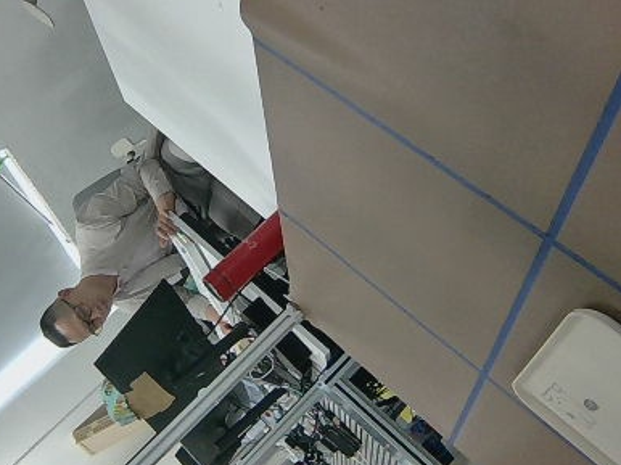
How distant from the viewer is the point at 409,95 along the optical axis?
2.341 feet

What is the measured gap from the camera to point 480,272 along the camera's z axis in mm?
869

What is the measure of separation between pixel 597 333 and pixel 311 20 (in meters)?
0.42

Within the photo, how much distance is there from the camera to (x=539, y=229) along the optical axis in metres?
0.72

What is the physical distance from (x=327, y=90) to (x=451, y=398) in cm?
64.0

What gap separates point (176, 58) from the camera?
1.37 m

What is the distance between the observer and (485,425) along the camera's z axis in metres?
1.22

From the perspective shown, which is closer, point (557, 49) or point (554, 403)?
point (557, 49)

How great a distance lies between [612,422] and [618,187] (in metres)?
0.39

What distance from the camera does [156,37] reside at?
1376mm

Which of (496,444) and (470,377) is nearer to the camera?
(470,377)

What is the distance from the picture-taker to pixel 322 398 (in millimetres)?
2172

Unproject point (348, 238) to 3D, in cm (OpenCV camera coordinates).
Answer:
(5.4, 0.9, 108.6)

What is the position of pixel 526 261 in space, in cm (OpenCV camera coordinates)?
(22.0, 2.9, 77.8)

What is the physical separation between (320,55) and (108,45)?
3.224 feet

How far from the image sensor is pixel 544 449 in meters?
1.11

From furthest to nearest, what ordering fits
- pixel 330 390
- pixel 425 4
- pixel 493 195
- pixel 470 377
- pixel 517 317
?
pixel 330 390, pixel 470 377, pixel 517 317, pixel 493 195, pixel 425 4

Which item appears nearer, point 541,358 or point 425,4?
point 425,4

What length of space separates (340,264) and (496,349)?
29.3 cm

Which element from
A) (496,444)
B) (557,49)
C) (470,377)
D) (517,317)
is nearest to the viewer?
(557,49)

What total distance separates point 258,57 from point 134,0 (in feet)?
1.82

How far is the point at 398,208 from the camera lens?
0.90m

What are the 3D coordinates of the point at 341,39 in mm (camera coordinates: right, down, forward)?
(31, -191, 729)
